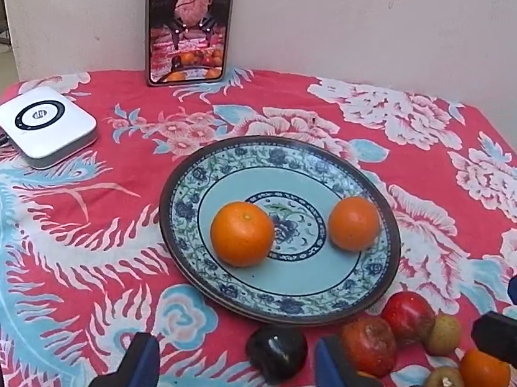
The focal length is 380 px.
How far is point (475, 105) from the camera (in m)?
0.415
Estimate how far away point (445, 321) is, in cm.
18.3
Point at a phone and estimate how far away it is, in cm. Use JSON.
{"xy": [192, 0], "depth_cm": 27.5}
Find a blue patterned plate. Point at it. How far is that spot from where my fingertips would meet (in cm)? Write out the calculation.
Where the fingertips would meet: pixel (232, 344), depth ≈ 13.1 cm
Blue patterned plate: pixel (225, 169), depth ≈ 25.7 cm
Ahead = object depth - fingertip depth = 25.7 - 13.1 = 12.6 cm
Right of the fingertips ≈ -0.5 cm
Down from the fingertips ≈ -8.7 cm
Distance = sqrt(ahead^2 + right^2 + down^2) = sqrt(12.6^2 + (-0.5)^2 + (-8.7)^2) = 15.3 cm
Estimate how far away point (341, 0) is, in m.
0.303
